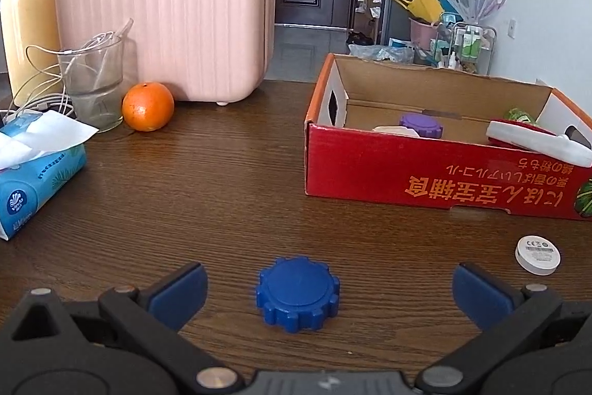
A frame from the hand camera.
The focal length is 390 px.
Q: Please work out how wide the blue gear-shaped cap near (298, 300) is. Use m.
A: 0.052 m
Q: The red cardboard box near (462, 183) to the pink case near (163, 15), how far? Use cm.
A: 38.8 cm
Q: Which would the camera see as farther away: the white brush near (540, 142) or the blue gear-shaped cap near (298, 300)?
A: The white brush
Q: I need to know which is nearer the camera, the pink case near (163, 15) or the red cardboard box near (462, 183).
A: The red cardboard box
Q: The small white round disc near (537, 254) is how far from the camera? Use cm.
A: 27.9 cm
